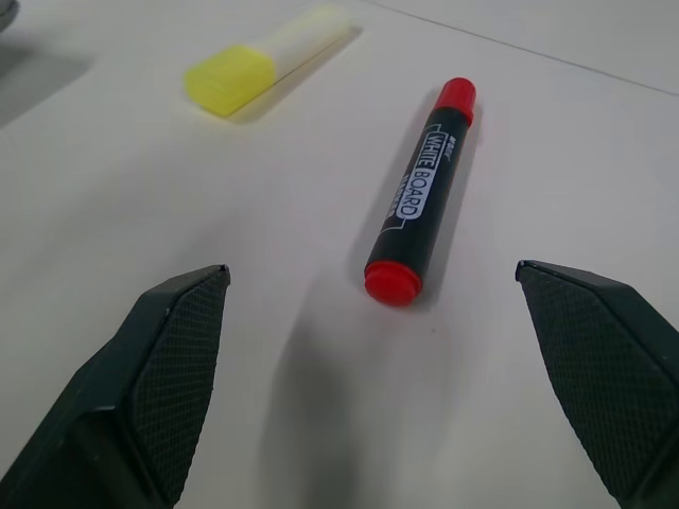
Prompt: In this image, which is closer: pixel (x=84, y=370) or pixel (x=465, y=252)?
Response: Pixel (x=84, y=370).

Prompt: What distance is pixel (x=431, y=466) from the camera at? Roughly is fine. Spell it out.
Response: Eleven centimetres.

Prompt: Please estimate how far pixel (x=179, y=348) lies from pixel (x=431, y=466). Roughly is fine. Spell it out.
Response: Seven centimetres.

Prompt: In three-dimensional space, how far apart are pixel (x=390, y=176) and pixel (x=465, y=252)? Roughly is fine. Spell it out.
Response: Five centimetres.

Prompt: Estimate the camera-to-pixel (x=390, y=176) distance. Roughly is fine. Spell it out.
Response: Eighteen centimetres.

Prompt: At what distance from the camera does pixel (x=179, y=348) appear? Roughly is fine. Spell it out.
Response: Seven centimetres.

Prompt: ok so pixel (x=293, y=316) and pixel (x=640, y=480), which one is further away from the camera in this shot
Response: Pixel (x=293, y=316).

